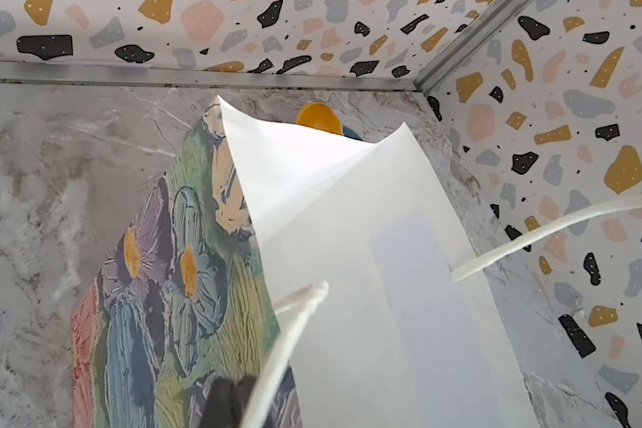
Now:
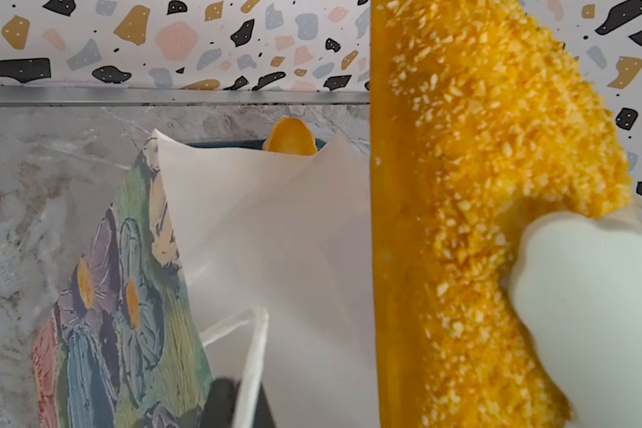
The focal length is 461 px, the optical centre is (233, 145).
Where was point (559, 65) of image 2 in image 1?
moved
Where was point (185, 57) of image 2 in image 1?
[209, 37]
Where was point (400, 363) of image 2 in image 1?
moved
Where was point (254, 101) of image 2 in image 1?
[279, 85]
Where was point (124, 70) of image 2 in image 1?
[147, 50]
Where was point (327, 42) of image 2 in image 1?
[356, 25]
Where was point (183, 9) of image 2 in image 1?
out of view
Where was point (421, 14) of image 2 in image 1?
moved
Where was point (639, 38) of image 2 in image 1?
out of view
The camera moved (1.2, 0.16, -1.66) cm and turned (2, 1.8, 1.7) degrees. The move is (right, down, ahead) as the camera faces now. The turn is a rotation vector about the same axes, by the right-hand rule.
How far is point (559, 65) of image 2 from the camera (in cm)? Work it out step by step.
In image 1: it moved, so can't triangulate
Depth by eye ~ 11.5 cm
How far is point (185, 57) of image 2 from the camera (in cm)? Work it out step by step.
In image 1: (209, 37)
Lens distortion: small, but non-square pixels can throw off triangulation
Depth by eye ~ 59.9 cm
